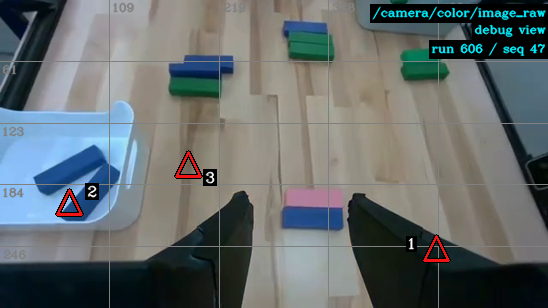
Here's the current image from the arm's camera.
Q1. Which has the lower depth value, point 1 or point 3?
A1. Point 1.

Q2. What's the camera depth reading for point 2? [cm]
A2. 33.5cm.

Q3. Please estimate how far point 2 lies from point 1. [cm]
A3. 39.8cm.

